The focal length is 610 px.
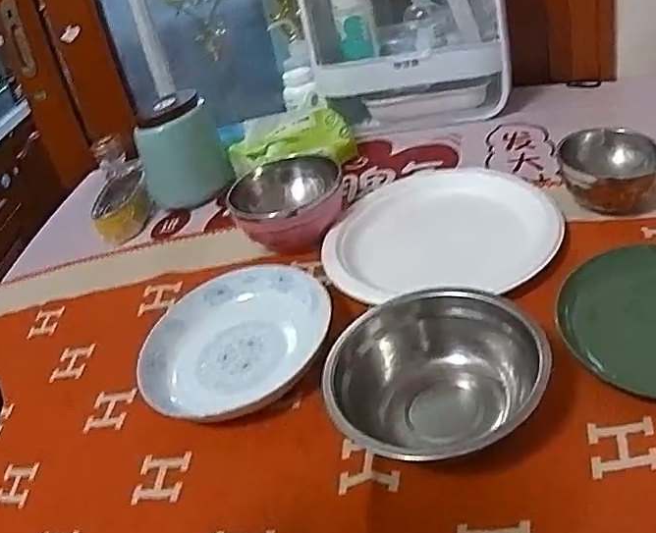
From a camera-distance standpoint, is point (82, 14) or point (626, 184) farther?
point (82, 14)

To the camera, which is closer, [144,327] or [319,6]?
[144,327]

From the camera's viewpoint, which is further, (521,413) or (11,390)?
(11,390)

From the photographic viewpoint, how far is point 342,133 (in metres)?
0.74

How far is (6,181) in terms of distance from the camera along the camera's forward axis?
68.31 inches

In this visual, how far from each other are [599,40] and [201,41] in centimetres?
62.4

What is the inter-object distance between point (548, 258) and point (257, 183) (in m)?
0.32

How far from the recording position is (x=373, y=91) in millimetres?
758

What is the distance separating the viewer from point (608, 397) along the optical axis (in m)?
0.38

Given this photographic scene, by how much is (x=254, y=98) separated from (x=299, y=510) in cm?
75.4

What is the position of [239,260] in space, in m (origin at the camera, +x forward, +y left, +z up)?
(0.645, 0.096, 0.008)

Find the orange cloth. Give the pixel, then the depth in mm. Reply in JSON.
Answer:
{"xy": [582, 515], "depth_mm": 313}

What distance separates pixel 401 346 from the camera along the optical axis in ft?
1.45

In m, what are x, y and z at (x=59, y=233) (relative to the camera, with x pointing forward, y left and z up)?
(0.871, 0.422, 0.066)

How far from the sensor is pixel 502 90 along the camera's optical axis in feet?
2.45

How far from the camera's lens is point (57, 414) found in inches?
21.07

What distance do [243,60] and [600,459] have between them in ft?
2.73

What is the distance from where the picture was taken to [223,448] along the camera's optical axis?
0.44 meters
